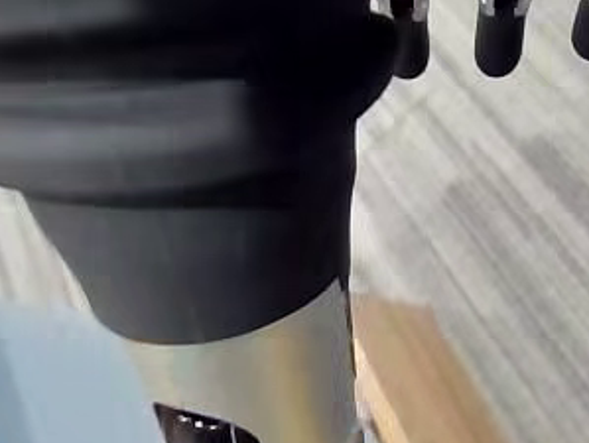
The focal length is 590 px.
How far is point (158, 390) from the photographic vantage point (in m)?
0.07

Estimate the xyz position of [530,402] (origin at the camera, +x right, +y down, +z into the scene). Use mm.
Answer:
(223, 173, 539)

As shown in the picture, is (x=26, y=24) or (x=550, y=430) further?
(x=550, y=430)

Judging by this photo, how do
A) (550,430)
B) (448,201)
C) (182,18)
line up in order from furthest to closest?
1. (448,201)
2. (550,430)
3. (182,18)

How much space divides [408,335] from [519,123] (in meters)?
0.25

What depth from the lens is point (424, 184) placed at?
64.8cm

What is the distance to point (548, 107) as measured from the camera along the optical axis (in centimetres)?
57.6

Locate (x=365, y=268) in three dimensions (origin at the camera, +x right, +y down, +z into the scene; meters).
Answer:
(0.081, 0.053, 0.675)

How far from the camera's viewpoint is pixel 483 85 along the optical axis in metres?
0.62

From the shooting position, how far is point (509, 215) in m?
0.58

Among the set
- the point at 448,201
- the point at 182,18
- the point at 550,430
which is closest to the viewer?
the point at 182,18

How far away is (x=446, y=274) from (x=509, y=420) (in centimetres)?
15.6

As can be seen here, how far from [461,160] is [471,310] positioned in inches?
6.37

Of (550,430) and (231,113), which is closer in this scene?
(231,113)

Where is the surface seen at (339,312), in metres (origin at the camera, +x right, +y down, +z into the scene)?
(0.005, 0.010, 0.068)

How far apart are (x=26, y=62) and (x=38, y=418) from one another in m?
0.24

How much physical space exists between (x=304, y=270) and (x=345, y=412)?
1.01 inches

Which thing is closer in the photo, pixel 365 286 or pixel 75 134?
pixel 75 134

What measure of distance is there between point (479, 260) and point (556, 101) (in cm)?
18.4

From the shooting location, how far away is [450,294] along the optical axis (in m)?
0.61

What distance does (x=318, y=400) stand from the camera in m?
0.07

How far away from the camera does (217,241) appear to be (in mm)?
56

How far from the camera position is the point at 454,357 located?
59.2cm
